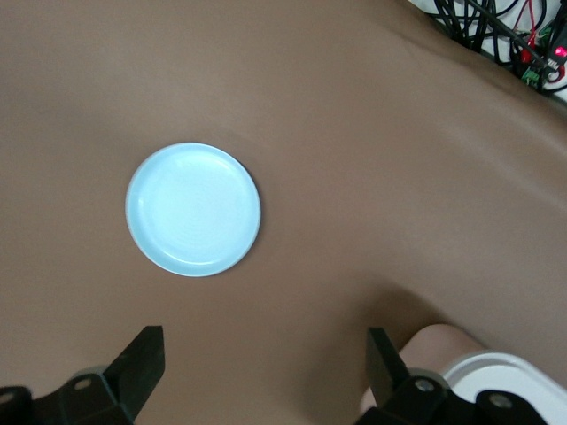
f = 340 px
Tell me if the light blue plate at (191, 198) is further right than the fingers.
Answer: nope
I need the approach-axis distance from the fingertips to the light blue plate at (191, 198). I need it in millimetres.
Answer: 326
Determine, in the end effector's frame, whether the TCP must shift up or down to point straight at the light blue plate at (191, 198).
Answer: up
